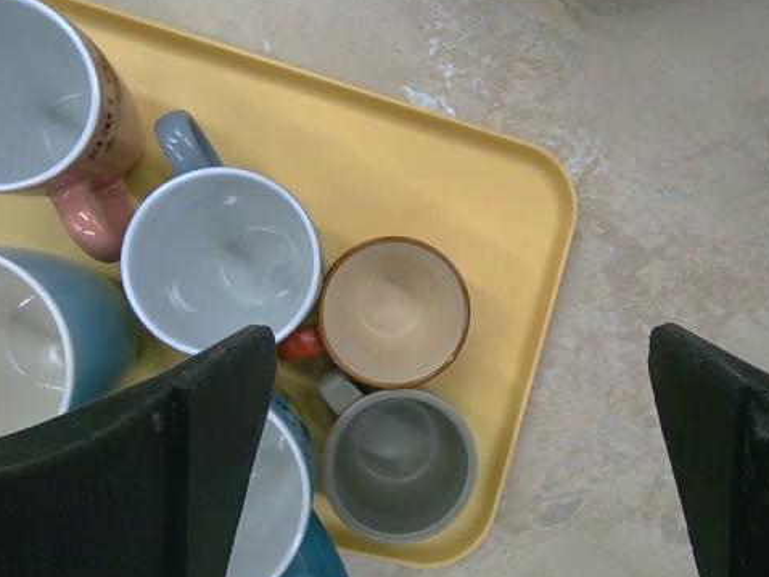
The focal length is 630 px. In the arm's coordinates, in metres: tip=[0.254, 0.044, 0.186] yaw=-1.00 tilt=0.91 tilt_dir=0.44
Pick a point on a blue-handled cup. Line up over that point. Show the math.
Blue-handled cup: at (221, 245)
Where the gripper would land: (408, 304)
Error right in the picture ~ -0.080 m
Error up in the picture ~ 0.027 m
Picture right, in the arm's axes = (cos(yaw), sin(yaw)) = (cos(-1.00), sin(-1.00)) = (0.540, -0.841)
Picture up, in the arm's axes = (-sin(yaw), cos(yaw)) = (0.841, 0.540)
Move = error right * picture right + error up * picture up = -0.080 * (0.540, -0.841) + 0.027 * (0.841, 0.540) = (-0.020, 0.082) m
New position = tip + move = (0.254, 0.044) + (-0.020, 0.082) = (0.234, 0.126) m
Distance to move = sqrt((-0.020)**2 + 0.082**2) = 0.084 m
Lined up before the move (within 0.02 m)? 0.084 >= 0.02, so no
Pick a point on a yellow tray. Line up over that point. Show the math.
Yellow tray: at (375, 164)
Where the gripper would land: (408, 304)
Error right in the picture ~ -0.016 m
Error up in the picture ~ 0.070 m
Picture right, in the arm's axes = (cos(yaw), sin(yaw)) = (cos(-1.00), sin(-1.00)) = (0.540, -0.841)
Picture up, in the arm's axes = (-sin(yaw), cos(yaw)) = (0.841, 0.540)
Move = error right * picture right + error up * picture up = -0.016 * (0.540, -0.841) + 0.070 * (0.841, 0.540) = (0.050, 0.051) m
New position = tip + move = (0.254, 0.044) + (0.050, 0.051) = (0.304, 0.095) m
Distance to move = sqrt(0.050**2 + 0.051**2) = 0.071 m
Lined up before the move (within 0.02 m)? 0.071 >= 0.02, so no
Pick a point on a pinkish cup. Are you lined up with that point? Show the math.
Pinkish cup: at (39, 114)
Where the gripper would land: (408, 304)
Error right in the picture ~ -0.164 m
Error up in the picture ~ 0.085 m
Picture right, in the arm's axes = (cos(yaw), sin(yaw)) = (cos(-1.00), sin(-1.00)) = (0.540, -0.841)
Picture up, in the arm's axes = (-sin(yaw), cos(yaw)) = (0.841, 0.540)
Move = error right * picture right + error up * picture up = -0.164 * (0.540, -0.841) + 0.085 * (0.841, 0.540) = (-0.017, 0.184) m
New position = tip + move = (0.254, 0.044) + (-0.017, 0.184) = (0.237, 0.228) m
Distance to move = sqrt((-0.017)**2 + 0.184**2) = 0.185 m
Lined up (within 0.02 m)? 0.185 >= 0.02, so no
